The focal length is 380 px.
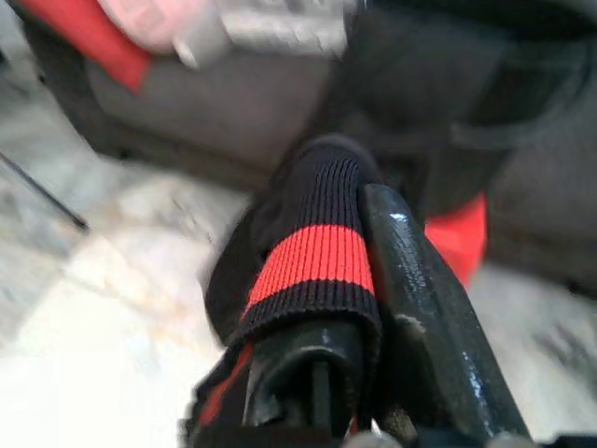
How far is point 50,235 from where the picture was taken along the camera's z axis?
104.8cm

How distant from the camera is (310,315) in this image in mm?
74

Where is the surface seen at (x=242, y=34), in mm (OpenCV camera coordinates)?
(-136, -443, 889)

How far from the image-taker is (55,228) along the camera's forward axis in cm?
106.6

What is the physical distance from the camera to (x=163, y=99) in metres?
0.925

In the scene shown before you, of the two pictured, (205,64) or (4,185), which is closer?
(205,64)

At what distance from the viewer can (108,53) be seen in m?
0.869

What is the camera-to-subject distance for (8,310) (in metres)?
0.896

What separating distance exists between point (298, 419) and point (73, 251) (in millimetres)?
1126

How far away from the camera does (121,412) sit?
2.543ft

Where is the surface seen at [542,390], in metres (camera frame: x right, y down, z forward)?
(0.552, 0.385, 0.858)

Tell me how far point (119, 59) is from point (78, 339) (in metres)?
0.657

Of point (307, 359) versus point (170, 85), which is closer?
point (307, 359)

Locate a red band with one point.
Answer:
(317, 251)

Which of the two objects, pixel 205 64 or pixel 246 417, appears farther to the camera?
pixel 205 64

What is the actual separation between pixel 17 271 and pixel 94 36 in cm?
61.7

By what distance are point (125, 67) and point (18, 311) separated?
0.634 m

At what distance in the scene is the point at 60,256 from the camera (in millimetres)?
1005
